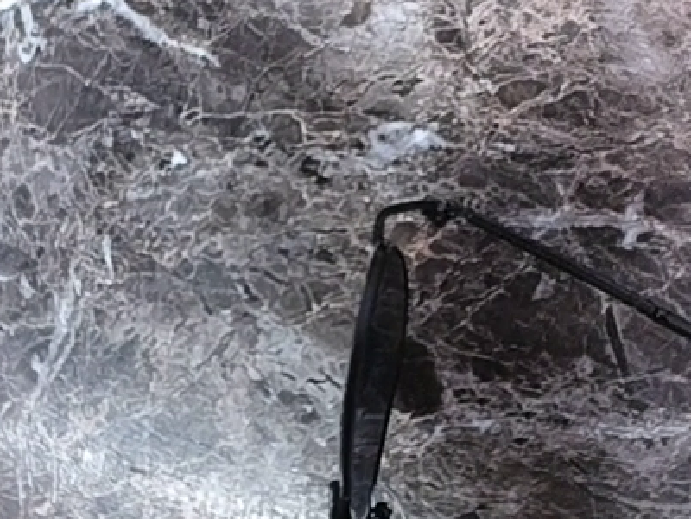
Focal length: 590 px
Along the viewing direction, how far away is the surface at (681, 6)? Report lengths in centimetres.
12.2 centimetres

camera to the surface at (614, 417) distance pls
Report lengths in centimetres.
12.5 centimetres

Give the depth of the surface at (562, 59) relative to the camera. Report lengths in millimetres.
128 millimetres

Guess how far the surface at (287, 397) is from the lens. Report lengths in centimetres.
13.9 centimetres

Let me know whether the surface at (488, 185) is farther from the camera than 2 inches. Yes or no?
Yes

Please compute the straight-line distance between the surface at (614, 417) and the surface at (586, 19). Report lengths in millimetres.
94 millimetres

